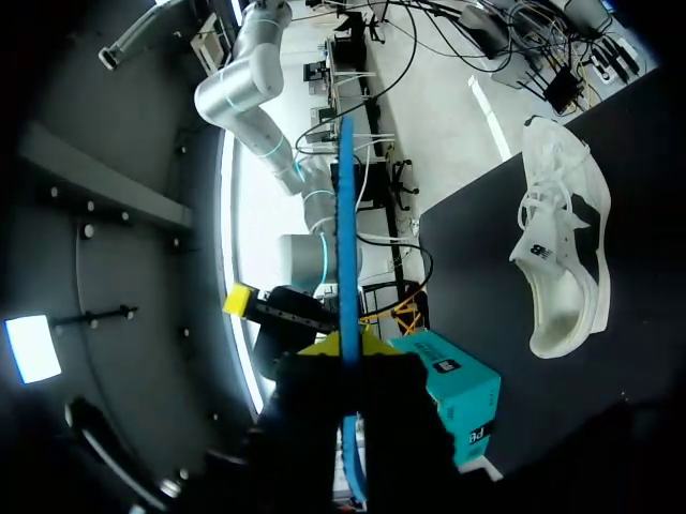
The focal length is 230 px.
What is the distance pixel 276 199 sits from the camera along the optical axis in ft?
10.59

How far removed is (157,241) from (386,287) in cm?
337.4

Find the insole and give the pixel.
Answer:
(347, 213)

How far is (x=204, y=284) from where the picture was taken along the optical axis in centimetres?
284.8

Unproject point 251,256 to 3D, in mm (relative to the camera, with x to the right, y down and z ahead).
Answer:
(-1449, 67, 3173)

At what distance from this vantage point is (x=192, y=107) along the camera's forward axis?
112.32 inches

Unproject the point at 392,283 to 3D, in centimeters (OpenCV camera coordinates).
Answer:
(64.3, 44.8, 318.4)

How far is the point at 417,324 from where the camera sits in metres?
2.56

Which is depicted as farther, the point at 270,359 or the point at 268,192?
the point at 268,192

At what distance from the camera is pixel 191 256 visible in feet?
9.31

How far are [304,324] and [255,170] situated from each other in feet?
11.79

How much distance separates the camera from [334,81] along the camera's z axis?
2.89 metres

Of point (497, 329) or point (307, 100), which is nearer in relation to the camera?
point (497, 329)

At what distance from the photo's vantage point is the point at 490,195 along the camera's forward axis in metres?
0.36

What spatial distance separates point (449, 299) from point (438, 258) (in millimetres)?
126

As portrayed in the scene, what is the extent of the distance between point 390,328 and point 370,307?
46.6cm

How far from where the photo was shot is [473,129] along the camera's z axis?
1232 millimetres

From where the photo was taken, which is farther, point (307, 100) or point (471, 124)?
point (307, 100)
